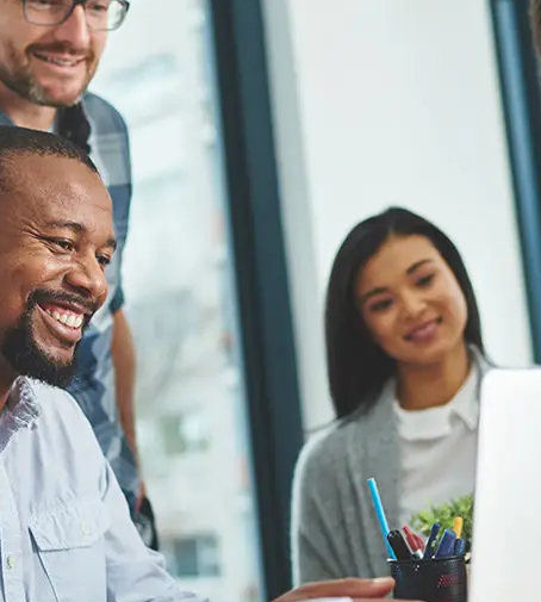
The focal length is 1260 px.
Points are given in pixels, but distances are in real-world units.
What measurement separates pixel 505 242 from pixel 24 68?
1544mm

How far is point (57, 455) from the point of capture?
148 centimetres

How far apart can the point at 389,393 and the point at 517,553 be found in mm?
1373

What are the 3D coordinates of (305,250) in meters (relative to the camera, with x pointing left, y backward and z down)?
(-0.08, -2.77, -0.11)

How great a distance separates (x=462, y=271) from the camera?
92.2 inches

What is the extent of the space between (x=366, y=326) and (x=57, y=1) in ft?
2.63

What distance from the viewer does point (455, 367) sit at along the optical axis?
2.29m

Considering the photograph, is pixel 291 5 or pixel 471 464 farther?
pixel 291 5

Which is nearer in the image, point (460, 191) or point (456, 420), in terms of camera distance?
point (456, 420)

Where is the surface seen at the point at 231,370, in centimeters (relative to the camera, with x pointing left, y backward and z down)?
(8, -272, 15)

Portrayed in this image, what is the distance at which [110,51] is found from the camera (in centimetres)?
238

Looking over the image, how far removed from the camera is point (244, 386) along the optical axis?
8.94ft

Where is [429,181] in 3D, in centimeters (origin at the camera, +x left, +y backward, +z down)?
(-38, -299, -28)

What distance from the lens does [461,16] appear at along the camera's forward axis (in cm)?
312

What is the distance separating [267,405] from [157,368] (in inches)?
12.3

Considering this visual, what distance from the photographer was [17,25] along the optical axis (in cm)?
190

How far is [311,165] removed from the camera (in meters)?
2.78

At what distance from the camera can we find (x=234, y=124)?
279cm

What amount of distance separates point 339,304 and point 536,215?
3.29 ft

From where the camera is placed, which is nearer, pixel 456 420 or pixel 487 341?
pixel 456 420

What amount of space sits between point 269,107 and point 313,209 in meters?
0.25
